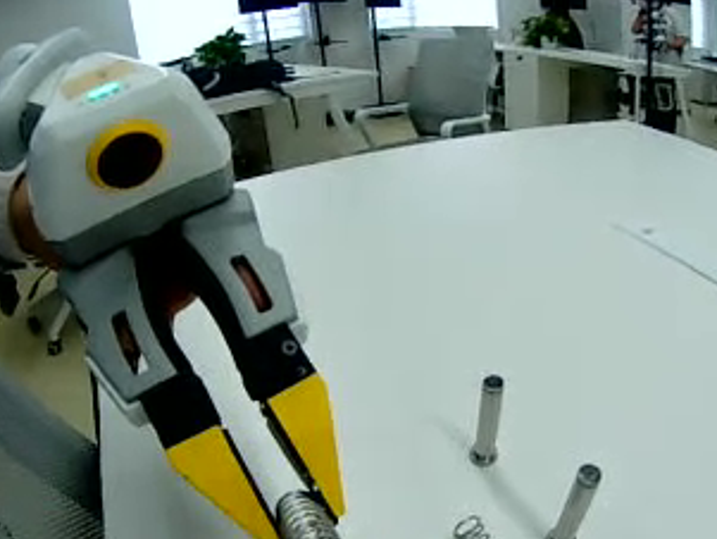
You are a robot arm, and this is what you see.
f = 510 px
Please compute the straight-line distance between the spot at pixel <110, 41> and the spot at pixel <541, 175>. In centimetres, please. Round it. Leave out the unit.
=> 432
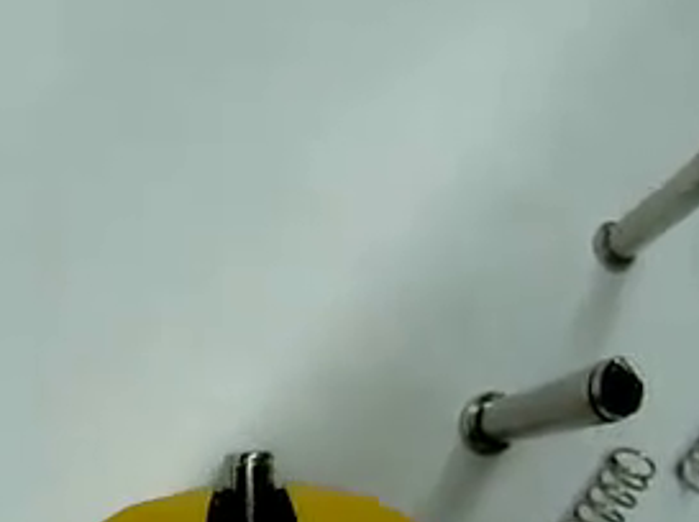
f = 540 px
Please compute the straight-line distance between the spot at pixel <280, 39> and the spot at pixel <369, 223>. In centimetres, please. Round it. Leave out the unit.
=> 8
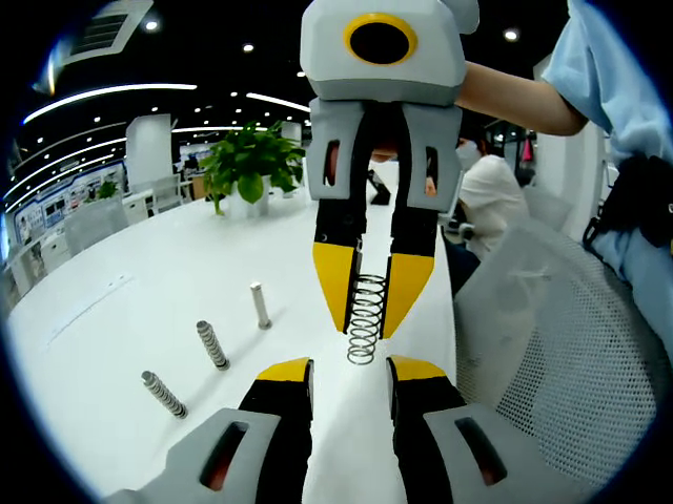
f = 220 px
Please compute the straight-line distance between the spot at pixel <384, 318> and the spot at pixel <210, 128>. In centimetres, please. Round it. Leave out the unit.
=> 676
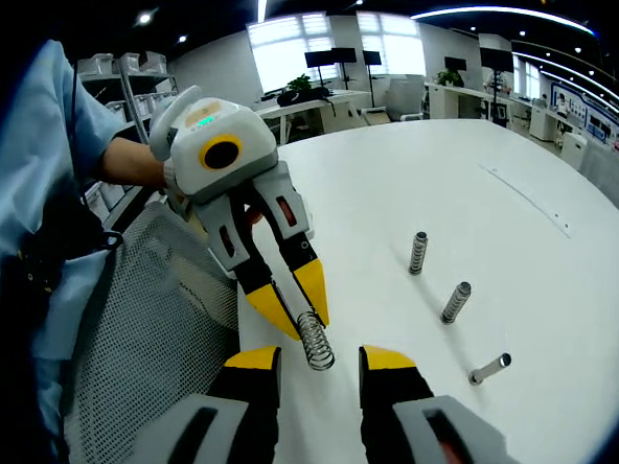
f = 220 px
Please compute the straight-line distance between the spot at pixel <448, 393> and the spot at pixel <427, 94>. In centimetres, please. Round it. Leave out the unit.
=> 422
